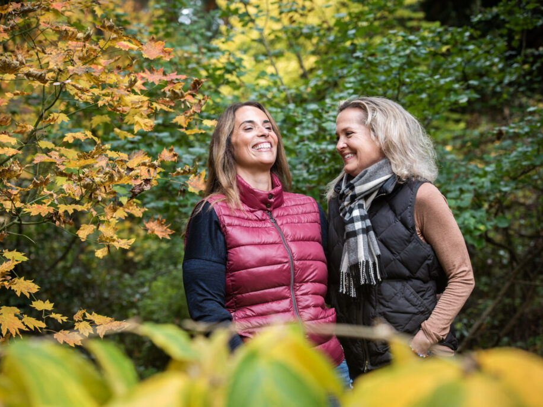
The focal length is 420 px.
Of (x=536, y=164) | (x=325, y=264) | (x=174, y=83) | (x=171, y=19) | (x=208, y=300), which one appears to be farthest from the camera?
(x=171, y=19)

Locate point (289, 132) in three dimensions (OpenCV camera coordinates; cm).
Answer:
(15, -60, 353)

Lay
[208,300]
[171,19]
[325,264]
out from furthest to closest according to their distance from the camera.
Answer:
[171,19], [325,264], [208,300]

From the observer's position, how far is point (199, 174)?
2.30 metres

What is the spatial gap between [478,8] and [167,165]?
6.06 metres

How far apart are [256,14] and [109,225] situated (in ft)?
11.0

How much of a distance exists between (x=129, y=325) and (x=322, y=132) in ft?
7.68

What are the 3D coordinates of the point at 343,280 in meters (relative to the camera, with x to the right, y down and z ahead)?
(0.34, 0.36, 1.97)

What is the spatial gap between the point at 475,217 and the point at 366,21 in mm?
2161

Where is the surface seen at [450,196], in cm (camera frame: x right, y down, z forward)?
(144, -5, 339)

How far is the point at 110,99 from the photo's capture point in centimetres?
209

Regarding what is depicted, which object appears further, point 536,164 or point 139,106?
point 536,164

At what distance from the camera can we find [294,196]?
2232 mm

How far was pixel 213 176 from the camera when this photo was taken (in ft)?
7.28

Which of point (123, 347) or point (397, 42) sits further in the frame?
point (123, 347)

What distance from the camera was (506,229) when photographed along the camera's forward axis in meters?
4.97

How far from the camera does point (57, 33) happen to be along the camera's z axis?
2.18 metres

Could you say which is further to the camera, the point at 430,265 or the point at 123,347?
the point at 123,347

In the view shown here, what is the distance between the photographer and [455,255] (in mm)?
1825

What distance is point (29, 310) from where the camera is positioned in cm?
467

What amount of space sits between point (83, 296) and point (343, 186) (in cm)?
491

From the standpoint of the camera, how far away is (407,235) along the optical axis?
1861mm

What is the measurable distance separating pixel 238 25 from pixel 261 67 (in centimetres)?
63
